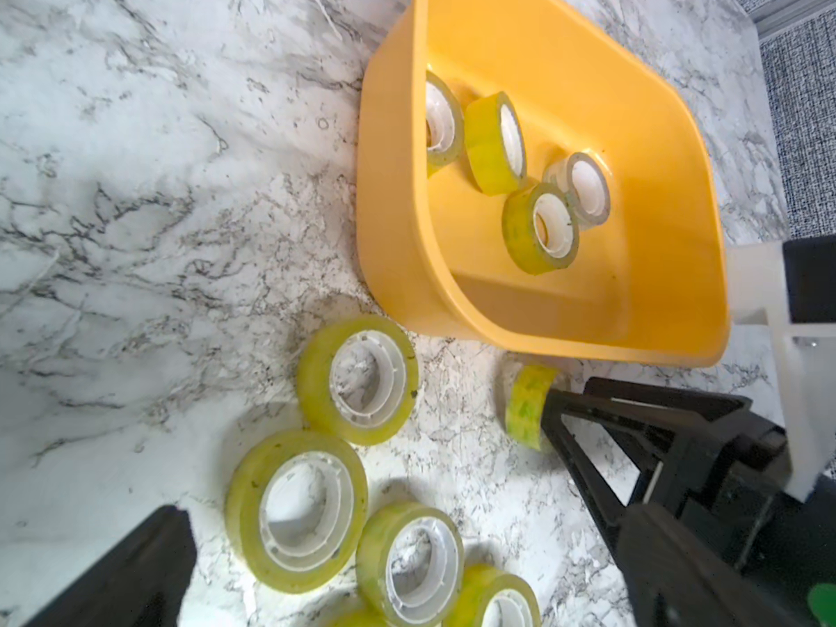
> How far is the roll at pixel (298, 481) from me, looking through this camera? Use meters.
0.174
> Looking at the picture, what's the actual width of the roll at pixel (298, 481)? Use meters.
0.049
